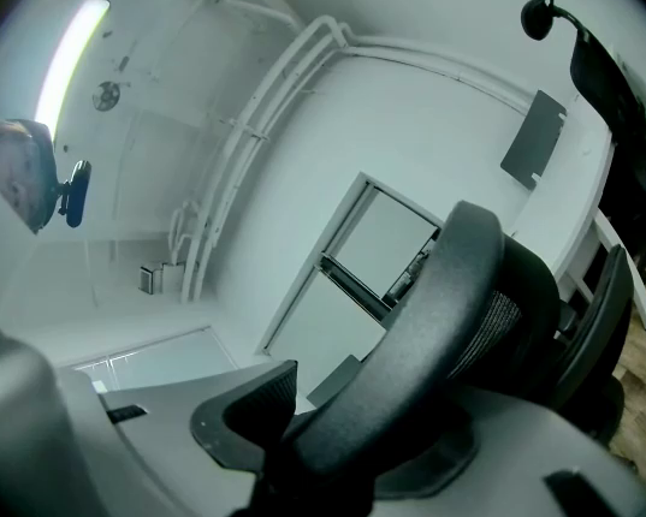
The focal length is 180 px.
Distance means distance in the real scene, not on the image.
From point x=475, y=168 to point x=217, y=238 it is 7.4 ft.
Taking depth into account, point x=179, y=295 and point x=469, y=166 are 10.1 ft apart.
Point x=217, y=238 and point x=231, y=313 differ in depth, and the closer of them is point x=217, y=238.
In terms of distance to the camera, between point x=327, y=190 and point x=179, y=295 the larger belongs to point x=179, y=295.
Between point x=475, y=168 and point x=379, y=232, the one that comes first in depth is point x=475, y=168.
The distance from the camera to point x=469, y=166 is 2.8 ft.
